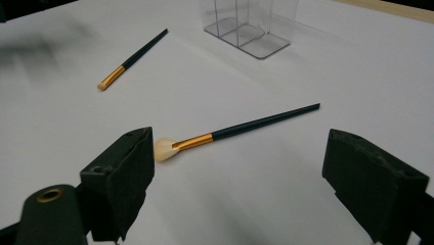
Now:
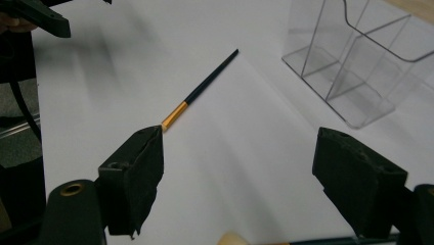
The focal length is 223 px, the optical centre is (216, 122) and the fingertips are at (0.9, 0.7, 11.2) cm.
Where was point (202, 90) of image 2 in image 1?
[138, 57]
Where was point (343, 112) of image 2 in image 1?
[252, 51]
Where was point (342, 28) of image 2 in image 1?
out of view
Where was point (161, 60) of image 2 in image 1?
[99, 47]
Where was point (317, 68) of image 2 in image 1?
[231, 30]
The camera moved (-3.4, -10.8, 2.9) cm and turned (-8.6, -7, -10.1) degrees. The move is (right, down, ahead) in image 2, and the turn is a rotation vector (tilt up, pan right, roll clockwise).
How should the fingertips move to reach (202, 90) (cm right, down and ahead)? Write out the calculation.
In image 1: (138, 57)
Lens distortion: small
Without the rotation = (138, 57) rotated by (8.6, 7, 10.1) degrees = (179, 11)
Disparity in y = 11 − 90 = -79 px
Pixels from centre = 11 − 122 = -111 px
Depth = (focal length × move down − pixels from centre × move ahead) / disparity = (223 × (-10.8) − (-111) × 2.9) / (-79) = (-2408.4 − (-321.9)) / (-79) = -2086.5 / (-79) = 26.4 cm
Right of the camera = (x − centre x) × depth / focal length = (202 − 216) × 26.4 / 223 = -1.7 cm
Down from the camera = (y − centre y) × depth / focal length = (90 − 122) × 26.4 / 223 = -3.8 cm
From the fingertips = (right, down, depth) − fingertips = (-1.7, -3.8, 26.4) − (0.9, 0.7, 11.2) = (-2.6, -4.5, 15.2) cm
Between the fingers? no
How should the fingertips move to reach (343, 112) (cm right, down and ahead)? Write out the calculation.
In image 1: (252, 51)
Lens distortion: small
Without the rotation = (252, 51) rotated by (8.6, 7, 10.1) degrees = (300, 20)
Disparity in y = 20 − 112 = -92 px
Pixels from centre = 20 − 122 = -102 px
Depth = (focal length × move down − pixels from centre × move ahead) / disparity = (223 × (-10.8) − (-102) × 2.9) / (-92) = (-2408.4 − (-295.8)) / (-92) = -2112.6 / (-92) = 23.0 cm
Right of the camera = (x − centre x) × depth / focal length = (343 − 216) × 23.0 / 223 = 13.1 cm
Down from the camera = (y − centre y) × depth / focal length = (112 − 122) × 23.0 / 223 = -1.0 cm
From the fingertips = (right, down, depth) − fingertips = (13.1, -1.0, 23.0) − (0.9, 0.7, 11.2) = (12.2, -1.7, 11.8) cm
Between the fingers? no
